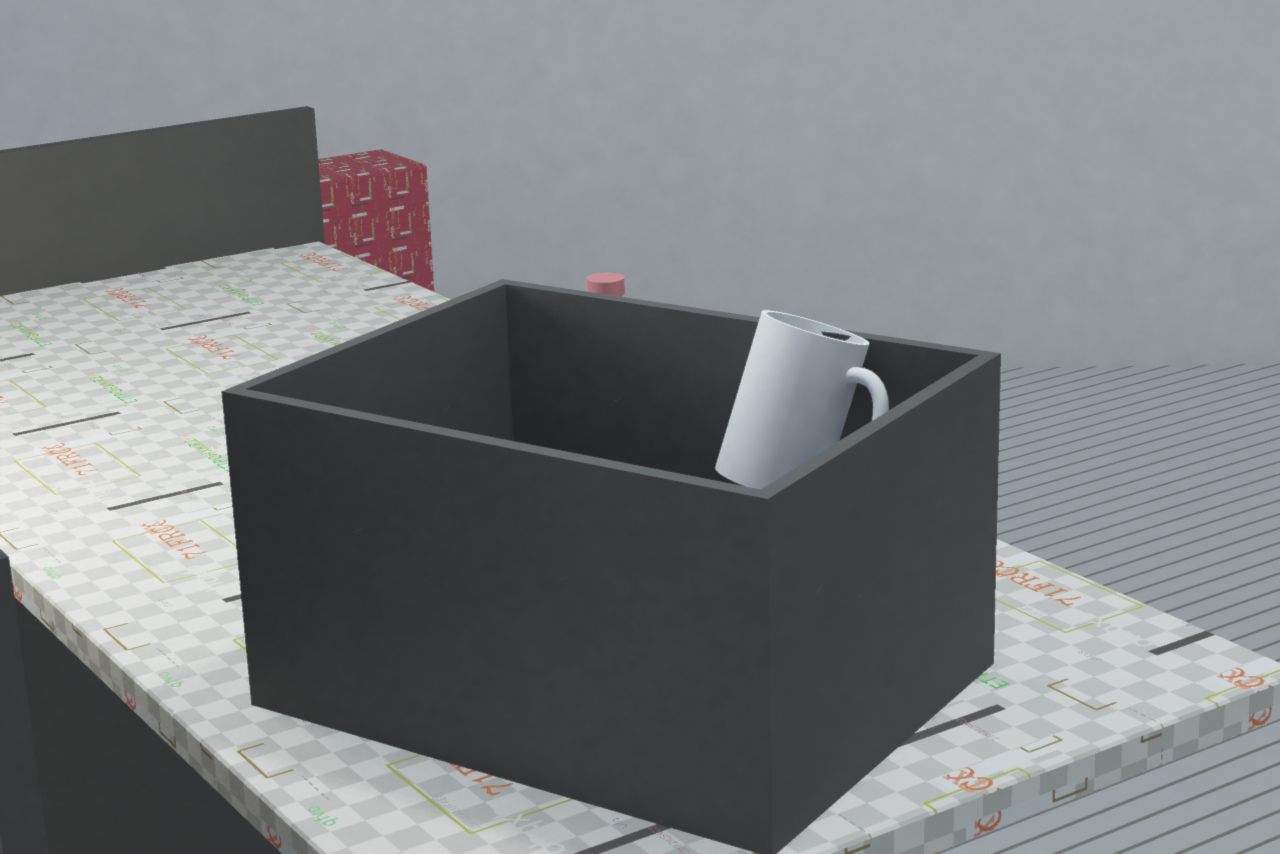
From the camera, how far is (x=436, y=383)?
1602 mm

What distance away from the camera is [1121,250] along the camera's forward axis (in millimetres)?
4923

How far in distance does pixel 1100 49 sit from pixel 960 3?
12.37 inches

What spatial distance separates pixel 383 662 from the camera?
55.97 inches

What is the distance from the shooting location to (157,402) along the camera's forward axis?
2125 millimetres

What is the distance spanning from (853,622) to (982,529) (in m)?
0.179

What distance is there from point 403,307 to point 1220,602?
188.0 cm

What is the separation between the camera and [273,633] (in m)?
1.470

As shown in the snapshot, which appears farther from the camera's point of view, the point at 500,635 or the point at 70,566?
the point at 70,566

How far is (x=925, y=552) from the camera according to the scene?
4.612ft

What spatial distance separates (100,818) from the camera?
2.741 m

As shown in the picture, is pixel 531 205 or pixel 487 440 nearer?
pixel 487 440

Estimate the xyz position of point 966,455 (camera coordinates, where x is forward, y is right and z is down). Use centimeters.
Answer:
(143.6, 20.8, 1.8)

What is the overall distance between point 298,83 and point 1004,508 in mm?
1808

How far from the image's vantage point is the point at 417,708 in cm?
141.7

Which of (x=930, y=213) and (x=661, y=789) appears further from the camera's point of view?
(x=930, y=213)

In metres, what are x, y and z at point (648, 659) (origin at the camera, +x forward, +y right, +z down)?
(1.301, 0.005, 0.134)
